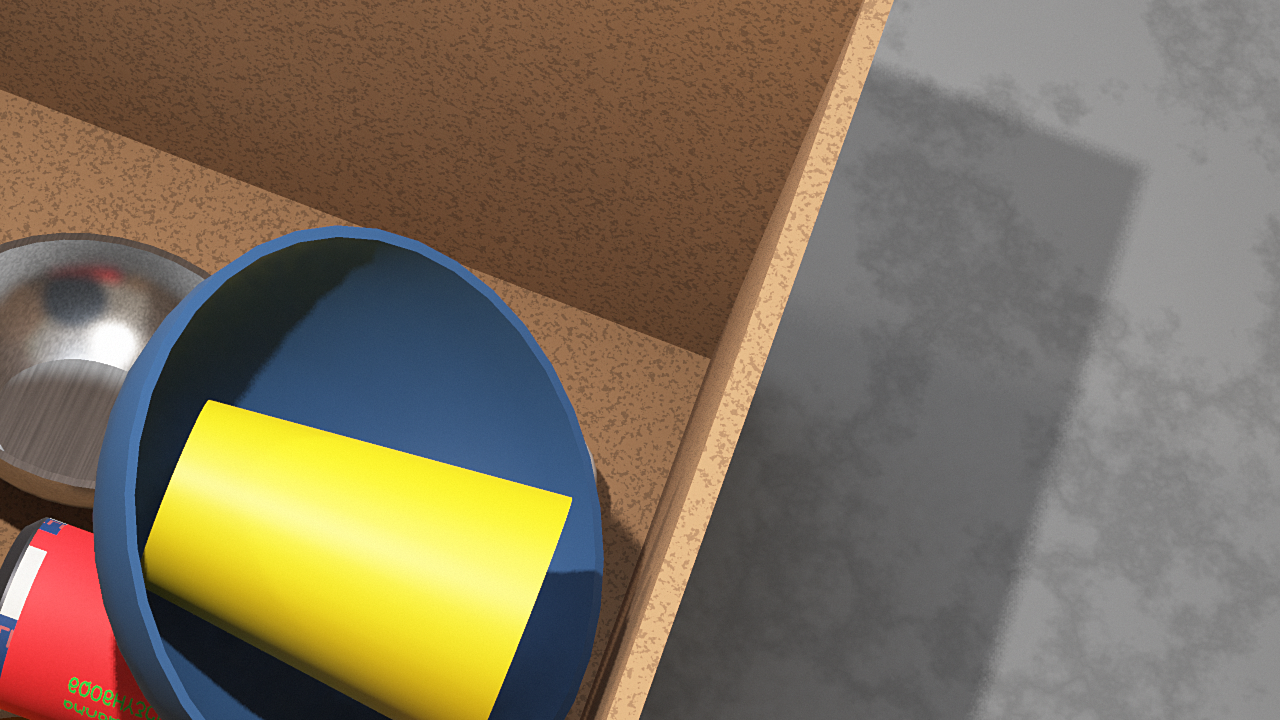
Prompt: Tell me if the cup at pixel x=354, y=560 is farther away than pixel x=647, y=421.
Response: no

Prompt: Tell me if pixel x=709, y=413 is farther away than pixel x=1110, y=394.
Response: no

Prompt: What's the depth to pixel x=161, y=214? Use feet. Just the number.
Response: 4.4

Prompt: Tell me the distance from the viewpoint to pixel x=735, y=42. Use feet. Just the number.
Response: 4.0

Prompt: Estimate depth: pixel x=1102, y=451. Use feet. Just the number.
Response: 4.5

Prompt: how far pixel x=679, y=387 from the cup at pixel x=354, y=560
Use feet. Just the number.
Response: 0.9

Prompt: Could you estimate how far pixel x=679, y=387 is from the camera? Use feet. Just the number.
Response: 4.4

